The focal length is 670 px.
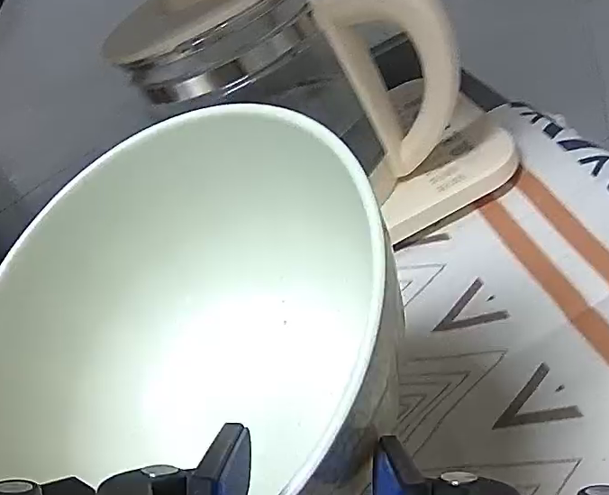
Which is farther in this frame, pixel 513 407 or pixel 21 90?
pixel 21 90

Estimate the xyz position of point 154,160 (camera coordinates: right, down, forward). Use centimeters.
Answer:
(-4.8, -2.8, 20.9)

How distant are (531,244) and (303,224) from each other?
0.263 m

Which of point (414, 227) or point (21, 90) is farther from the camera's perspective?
point (21, 90)

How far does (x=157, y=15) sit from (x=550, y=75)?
45.0 centimetres

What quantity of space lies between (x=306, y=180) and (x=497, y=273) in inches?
10.09

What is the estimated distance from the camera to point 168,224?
217 millimetres

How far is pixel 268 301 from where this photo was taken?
21.5 cm

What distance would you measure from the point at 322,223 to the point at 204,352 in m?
0.064

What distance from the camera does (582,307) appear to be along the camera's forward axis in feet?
1.196

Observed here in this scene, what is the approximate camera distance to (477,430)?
13.19 inches

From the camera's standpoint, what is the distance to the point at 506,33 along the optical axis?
63.9cm

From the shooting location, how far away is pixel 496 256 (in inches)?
16.64

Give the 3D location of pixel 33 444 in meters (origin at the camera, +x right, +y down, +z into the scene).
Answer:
(-0.085, 0.060, 0.191)

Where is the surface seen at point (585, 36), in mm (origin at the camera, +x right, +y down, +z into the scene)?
(305, -234, 667)

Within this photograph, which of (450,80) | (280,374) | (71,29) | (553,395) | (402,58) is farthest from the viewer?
(402,58)

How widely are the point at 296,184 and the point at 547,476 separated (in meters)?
0.210

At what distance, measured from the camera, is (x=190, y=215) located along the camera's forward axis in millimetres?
215

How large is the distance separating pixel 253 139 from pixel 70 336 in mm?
90

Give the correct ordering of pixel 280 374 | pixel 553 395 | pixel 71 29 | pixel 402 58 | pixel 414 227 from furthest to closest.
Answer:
pixel 402 58
pixel 71 29
pixel 414 227
pixel 553 395
pixel 280 374

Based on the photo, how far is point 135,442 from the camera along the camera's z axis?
208 mm

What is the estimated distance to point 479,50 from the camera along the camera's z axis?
642 mm

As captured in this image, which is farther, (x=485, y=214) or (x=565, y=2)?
(x=565, y=2)
